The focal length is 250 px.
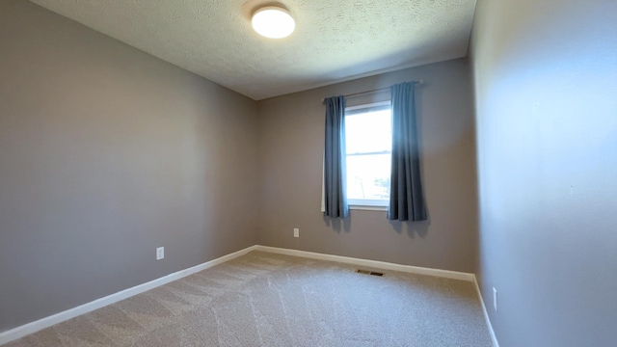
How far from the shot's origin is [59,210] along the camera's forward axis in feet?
6.61

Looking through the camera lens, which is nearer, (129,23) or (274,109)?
(129,23)

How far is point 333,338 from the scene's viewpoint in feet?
5.77

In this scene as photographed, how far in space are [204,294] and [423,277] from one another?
7.61ft

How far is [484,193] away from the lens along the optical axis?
1983mm

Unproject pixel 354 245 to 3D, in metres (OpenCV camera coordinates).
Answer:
(0.60, 0.94, 3.33)

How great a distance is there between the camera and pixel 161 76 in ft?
9.14

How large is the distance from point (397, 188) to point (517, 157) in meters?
1.83

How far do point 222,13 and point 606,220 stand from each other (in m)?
2.42

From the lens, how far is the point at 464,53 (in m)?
2.72

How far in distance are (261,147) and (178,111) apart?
139 centimetres

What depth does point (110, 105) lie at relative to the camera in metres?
2.34

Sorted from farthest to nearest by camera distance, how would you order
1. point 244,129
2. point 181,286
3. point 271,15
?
point 244,129
point 181,286
point 271,15

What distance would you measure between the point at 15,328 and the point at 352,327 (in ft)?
7.81

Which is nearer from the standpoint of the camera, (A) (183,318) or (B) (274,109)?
(A) (183,318)

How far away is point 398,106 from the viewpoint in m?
2.98

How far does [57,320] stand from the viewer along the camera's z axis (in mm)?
1968

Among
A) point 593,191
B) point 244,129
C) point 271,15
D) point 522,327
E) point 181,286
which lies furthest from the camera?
point 244,129

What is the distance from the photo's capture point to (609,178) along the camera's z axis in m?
0.53

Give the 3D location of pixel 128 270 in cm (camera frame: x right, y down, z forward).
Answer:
(-173, 93, 244)

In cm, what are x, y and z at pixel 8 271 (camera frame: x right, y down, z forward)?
(-209, 68, 176)

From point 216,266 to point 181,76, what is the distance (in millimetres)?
2376

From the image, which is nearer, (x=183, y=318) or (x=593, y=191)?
(x=593, y=191)
